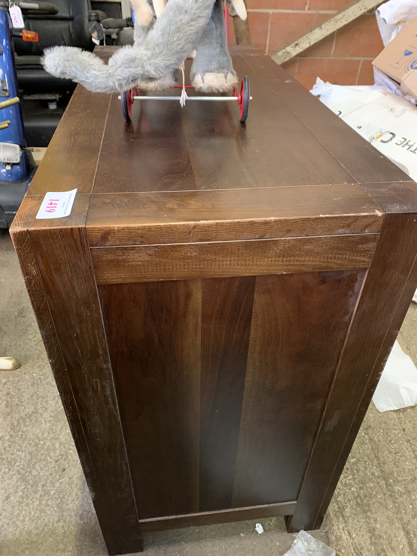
From where the camera is, is the toy cart with wheels at column 234, row 97 the more distant one compared to the spot at column 329, row 172?
a: No
b: Yes
Answer:
b
From where the camera is, is the spot at column 125, row 347 the more distant one compared to the white string at column 184, row 92?
a: No
b: Yes
Answer:
a
Checking: how far is the metal axle rod at column 188, row 98 from my camera right now?
a: 48.3 cm
b: 100.1 cm
Answer:
b
Estimate the distance between the camera and the spot at column 180, row 411.
a: 91.9 cm
b: 849.4 cm
c: 404.7 cm
d: 192.8 cm
Answer:
a
I want to know how far the white string at column 184, row 92 is from the metal axle rod at column 188, row 98. In centimetres, please.
Answer:
1.3 cm.
Looking at this photo, what's the depth of the spot at column 188, row 324?
a: 81.9 cm
b: 161.4 cm
c: 317.8 cm
d: 41.6 cm
Answer:
a
Estimate the true distance between the spot at column 329, row 172 and the toy cart with wheels at column 234, row 97.
a: 27.6 cm
b: 13.2 cm
Answer:
a
I want to know how far the spot at column 188, row 324 is from the spot at column 125, row 347.
a: 14.9 cm
b: 6.8 cm
c: 10.1 cm
Answer:
c
